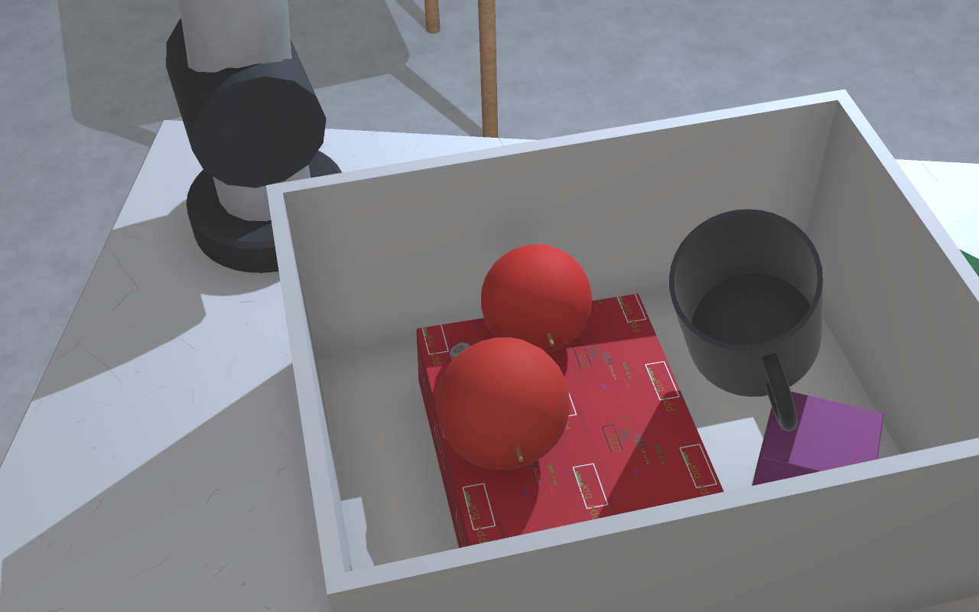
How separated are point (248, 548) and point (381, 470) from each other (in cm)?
10.3

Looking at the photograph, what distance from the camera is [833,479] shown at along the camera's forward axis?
0.594 metres

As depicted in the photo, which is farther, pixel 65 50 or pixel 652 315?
pixel 65 50

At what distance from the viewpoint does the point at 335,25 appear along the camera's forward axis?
7.855 feet

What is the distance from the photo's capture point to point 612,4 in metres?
2.422

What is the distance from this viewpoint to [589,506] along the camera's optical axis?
71.2 cm

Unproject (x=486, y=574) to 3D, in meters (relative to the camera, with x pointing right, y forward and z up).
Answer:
(-0.001, 0.577, -0.132)

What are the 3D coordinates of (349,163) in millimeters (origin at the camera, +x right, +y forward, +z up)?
(-123, 1029, 125)

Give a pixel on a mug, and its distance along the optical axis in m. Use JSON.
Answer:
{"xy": [750, 304], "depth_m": 0.755}

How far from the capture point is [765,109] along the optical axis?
0.796 m

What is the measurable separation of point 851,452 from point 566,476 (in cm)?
17.2

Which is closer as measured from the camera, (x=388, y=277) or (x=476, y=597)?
(x=476, y=597)

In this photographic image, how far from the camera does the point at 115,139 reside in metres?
2.164

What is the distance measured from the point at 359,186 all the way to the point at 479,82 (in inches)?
60.53

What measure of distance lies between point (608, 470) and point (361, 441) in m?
0.188

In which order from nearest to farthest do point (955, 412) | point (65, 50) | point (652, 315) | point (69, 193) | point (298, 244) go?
1. point (955, 412)
2. point (298, 244)
3. point (652, 315)
4. point (69, 193)
5. point (65, 50)

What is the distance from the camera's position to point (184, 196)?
3.293ft

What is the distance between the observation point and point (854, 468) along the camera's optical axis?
0.598 metres
